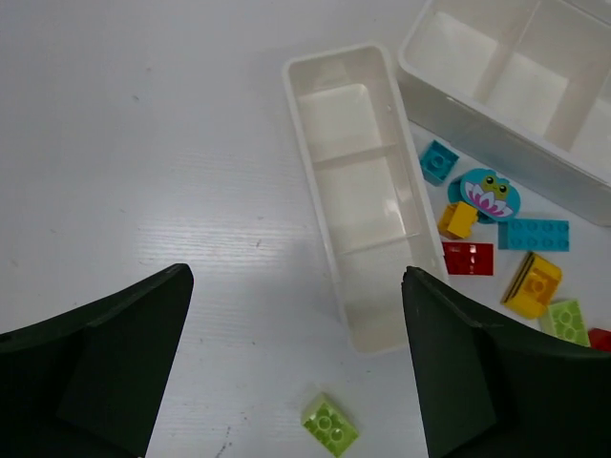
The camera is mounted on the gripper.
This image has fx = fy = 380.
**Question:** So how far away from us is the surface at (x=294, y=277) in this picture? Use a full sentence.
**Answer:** From the look of it, the surface at (x=294, y=277) is 37.6 centimetres from the camera.

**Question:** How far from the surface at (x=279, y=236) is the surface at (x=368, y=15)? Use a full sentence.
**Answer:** From the surface at (x=368, y=15) to the surface at (x=279, y=236) it is 25.4 centimetres.

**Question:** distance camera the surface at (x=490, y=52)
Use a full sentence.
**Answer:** The surface at (x=490, y=52) is at a depth of 39.4 centimetres.

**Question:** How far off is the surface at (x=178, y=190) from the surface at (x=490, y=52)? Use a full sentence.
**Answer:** Measured in 3D, the distance from the surface at (x=490, y=52) to the surface at (x=178, y=190) is 35.8 centimetres.

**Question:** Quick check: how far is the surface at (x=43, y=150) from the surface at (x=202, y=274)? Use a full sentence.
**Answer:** A string stretched from the surface at (x=43, y=150) to the surface at (x=202, y=274) would measure 20.4 centimetres.

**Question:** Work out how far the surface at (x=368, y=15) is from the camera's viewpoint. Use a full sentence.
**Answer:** The surface at (x=368, y=15) sits 39.6 centimetres from the camera.

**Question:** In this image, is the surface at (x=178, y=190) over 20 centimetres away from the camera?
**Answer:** yes

